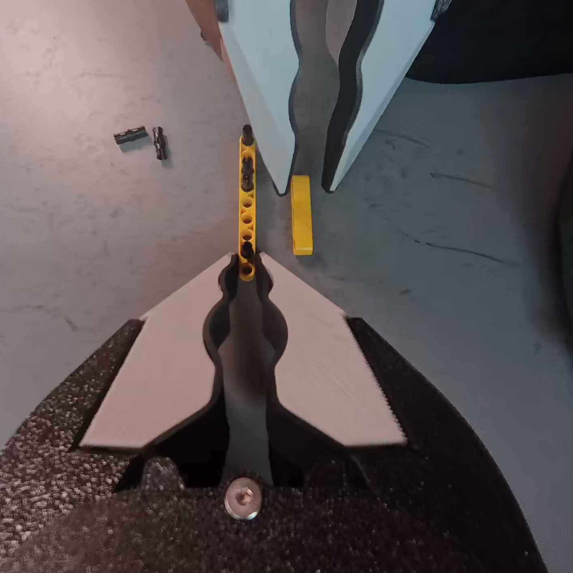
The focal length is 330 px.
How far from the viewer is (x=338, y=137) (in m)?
0.13

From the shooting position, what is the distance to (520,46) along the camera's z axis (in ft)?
0.58

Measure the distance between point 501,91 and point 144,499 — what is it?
23.8 cm

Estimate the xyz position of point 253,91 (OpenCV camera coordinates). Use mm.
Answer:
(-13, -67, 114)

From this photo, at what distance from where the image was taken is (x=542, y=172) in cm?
18.2

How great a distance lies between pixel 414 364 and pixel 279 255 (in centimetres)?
7.9

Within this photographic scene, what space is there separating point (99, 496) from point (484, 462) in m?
0.07

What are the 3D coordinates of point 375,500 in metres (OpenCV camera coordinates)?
(0.014, 0.034, 0.053)

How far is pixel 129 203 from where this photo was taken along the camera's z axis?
0.501ft

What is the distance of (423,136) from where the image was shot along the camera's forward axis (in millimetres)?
179

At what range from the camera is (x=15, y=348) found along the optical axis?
0.13 m

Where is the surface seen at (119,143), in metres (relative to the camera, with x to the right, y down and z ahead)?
(-0.084, -0.071, 0.155)

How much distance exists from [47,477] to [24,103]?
7.42 inches

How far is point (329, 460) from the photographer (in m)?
0.06

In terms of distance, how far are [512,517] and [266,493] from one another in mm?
41

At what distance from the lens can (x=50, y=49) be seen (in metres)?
0.16

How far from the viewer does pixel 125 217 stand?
0.15 metres
